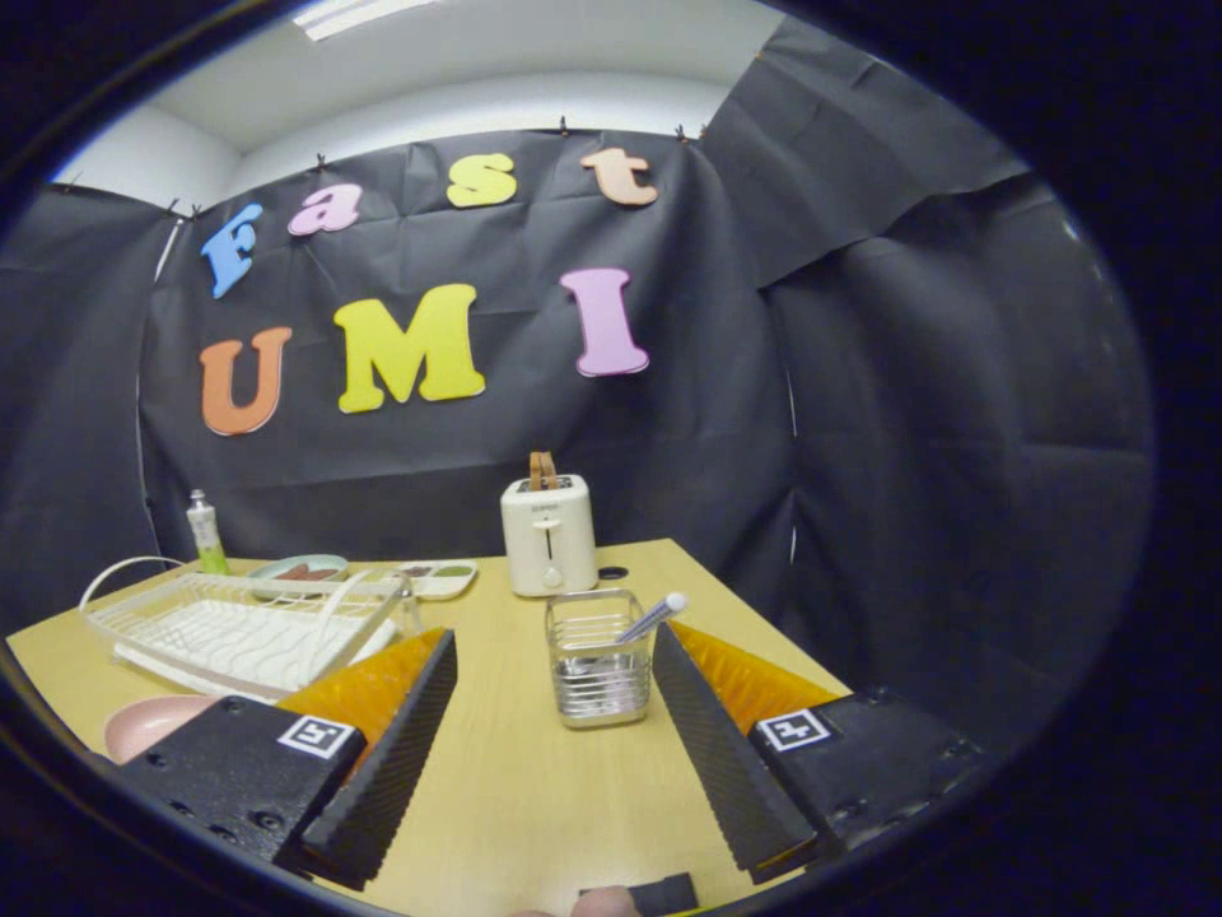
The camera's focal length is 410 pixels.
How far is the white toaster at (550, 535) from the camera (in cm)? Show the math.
Physical span: about 12.0 cm
Endpoints: (506, 541), (591, 530)
Span in the image = sqrt((591 - 506)^2 + (541 - 530)^2) = 86 px
Depth = focal length * physical span / span in the image = 410 * 12.0 / 86 = 57.2 cm
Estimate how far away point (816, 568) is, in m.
0.82
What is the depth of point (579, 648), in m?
0.26
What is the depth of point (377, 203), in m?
0.82
